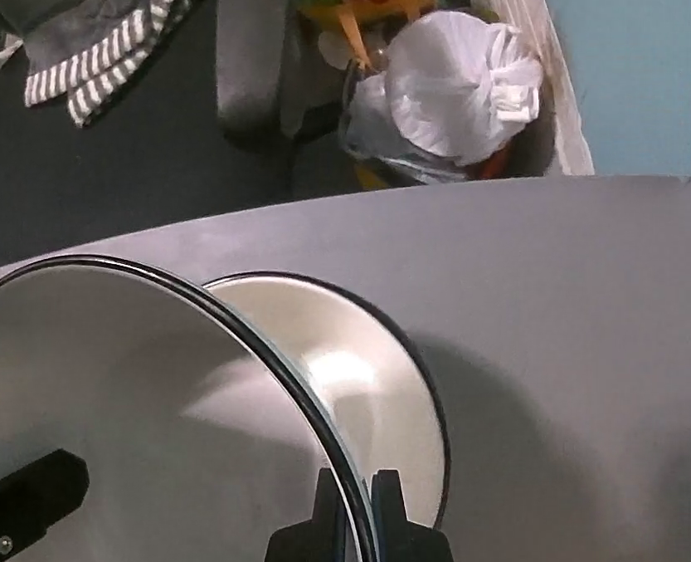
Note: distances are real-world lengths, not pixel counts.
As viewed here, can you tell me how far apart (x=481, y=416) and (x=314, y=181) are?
0.590m

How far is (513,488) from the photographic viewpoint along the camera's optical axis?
0.195m

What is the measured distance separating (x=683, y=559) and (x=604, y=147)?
0.369 metres

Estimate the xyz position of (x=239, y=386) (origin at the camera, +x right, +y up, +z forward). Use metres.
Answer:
(-0.028, -0.027, 0.130)

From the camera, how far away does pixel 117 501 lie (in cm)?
13.0

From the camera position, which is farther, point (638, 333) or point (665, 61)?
point (665, 61)

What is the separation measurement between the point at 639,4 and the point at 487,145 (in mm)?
291

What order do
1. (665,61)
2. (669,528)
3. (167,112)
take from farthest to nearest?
1. (167,112)
2. (665,61)
3. (669,528)

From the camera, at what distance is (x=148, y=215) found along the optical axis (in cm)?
49.1

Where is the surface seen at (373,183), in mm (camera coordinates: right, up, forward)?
(40, 140, 724)

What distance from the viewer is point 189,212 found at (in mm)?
481

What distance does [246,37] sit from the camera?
0.304 m

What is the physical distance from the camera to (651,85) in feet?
0.991

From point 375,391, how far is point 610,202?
0.139 meters

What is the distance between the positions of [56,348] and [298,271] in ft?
0.404

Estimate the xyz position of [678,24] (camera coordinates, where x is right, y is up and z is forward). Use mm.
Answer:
(202, 169, 241)

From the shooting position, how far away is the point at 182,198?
48.4 centimetres

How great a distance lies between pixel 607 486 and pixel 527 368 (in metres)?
0.065

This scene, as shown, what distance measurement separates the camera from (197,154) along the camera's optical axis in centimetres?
48.4

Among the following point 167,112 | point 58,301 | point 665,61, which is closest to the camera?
point 58,301

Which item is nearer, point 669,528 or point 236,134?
point 669,528

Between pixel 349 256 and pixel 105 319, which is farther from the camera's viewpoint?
pixel 349 256

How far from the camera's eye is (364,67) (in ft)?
2.150
